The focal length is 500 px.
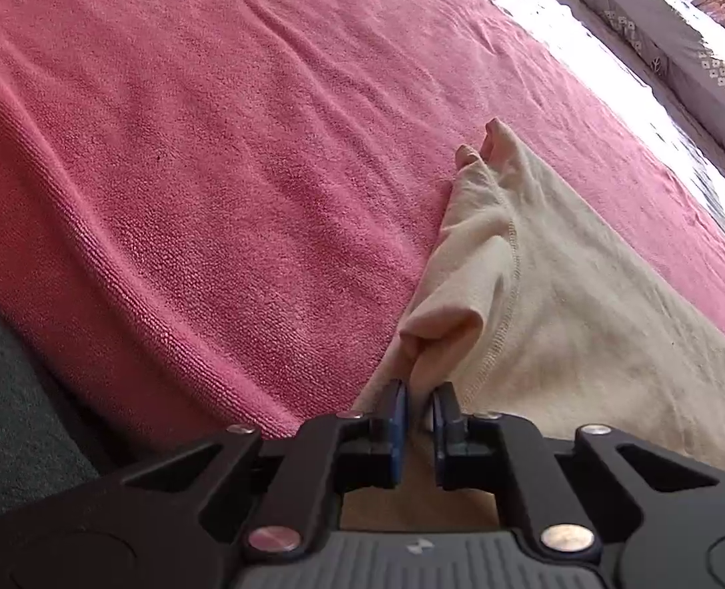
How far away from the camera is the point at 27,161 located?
5.66 inches

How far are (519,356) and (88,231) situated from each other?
0.560ft

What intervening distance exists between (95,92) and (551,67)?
0.52 metres

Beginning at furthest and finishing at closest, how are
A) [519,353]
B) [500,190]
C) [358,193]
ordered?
[500,190]
[358,193]
[519,353]

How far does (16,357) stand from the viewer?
0.13 metres

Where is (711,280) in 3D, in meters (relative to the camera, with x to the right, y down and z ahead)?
(0.414, -0.014, 0.489)

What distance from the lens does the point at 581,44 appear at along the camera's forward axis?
0.69 metres

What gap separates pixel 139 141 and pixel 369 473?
6.11 inches

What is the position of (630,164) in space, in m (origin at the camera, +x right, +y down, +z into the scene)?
(0.307, -0.151, 0.502)

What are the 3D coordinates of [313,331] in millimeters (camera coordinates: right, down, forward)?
(-18, 14, 185)

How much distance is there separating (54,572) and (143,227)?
13.5 centimetres

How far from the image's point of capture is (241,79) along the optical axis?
0.23 m

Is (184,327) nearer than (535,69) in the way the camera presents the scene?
Yes

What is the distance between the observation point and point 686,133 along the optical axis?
83.6cm

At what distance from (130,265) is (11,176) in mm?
58

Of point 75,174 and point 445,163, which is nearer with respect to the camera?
point 75,174

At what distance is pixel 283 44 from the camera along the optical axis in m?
0.26

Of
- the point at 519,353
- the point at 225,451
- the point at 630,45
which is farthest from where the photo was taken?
the point at 630,45

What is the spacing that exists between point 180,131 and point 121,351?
0.10 metres

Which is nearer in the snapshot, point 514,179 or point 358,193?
point 358,193

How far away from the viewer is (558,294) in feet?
0.77

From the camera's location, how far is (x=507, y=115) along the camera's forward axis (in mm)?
377

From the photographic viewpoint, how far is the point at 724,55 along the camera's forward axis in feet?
2.88
